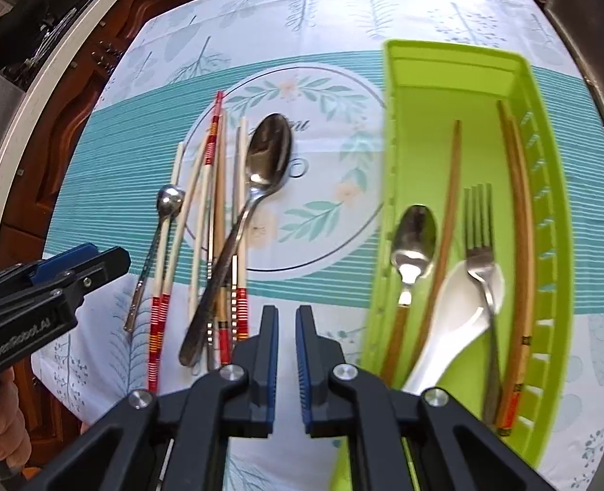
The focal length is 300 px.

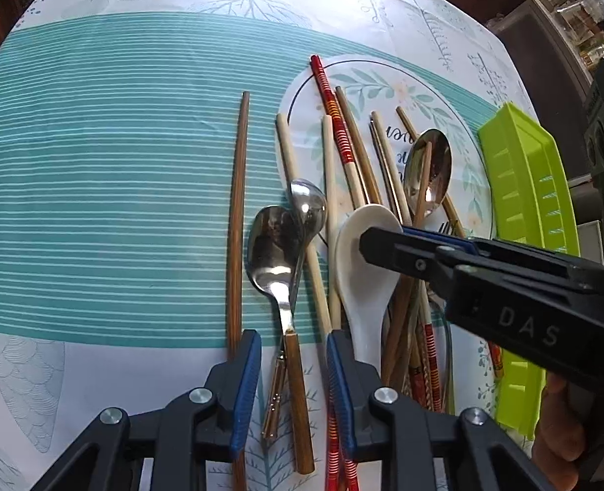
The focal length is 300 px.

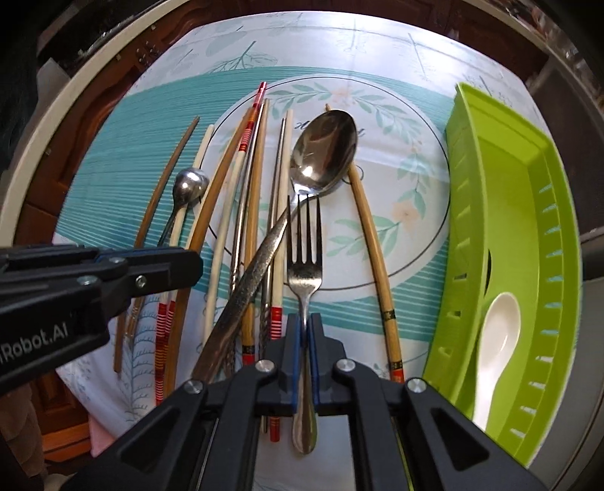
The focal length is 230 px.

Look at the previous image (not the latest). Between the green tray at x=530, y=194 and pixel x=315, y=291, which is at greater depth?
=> the green tray at x=530, y=194
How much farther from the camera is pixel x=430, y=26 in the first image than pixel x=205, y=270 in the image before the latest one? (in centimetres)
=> 8.2 centimeters
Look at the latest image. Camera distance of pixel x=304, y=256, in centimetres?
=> 13.7 centimeters
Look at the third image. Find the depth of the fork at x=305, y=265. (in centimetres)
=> 13.4 centimeters
